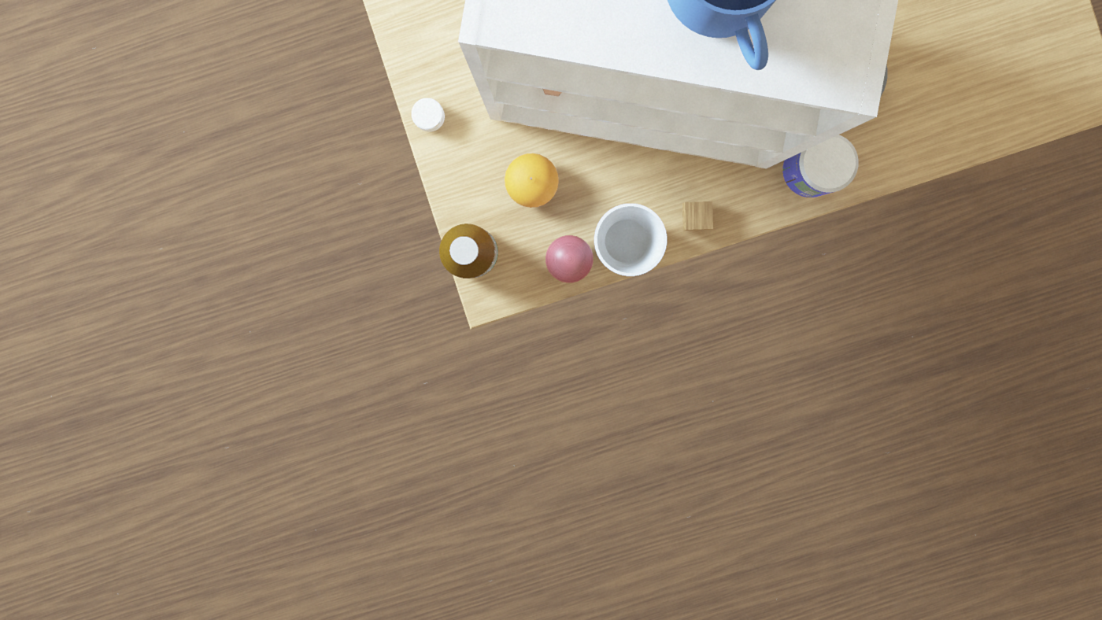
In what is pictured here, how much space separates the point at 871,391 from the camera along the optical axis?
2.511m

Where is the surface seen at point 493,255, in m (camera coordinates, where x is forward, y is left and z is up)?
(1.574, 0.065, 0.061)

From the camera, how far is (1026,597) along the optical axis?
2.521 metres

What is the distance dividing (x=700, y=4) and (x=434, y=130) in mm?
714

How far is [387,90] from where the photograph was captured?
2496 mm

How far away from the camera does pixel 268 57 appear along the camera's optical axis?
8.184 feet

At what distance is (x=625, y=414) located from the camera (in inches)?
98.91

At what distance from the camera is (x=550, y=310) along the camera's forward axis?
2507 mm

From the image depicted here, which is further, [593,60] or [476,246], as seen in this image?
[476,246]

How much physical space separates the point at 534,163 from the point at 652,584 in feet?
3.685

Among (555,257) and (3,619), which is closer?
(555,257)

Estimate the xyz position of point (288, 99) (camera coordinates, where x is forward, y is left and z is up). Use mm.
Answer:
(2497, 465, 373)

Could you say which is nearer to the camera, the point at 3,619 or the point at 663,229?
the point at 663,229

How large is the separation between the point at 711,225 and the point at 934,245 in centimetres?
97.7

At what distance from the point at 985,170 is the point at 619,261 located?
1079mm

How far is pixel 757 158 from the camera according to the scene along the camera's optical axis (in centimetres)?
167.6

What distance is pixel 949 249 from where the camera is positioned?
250.3 cm
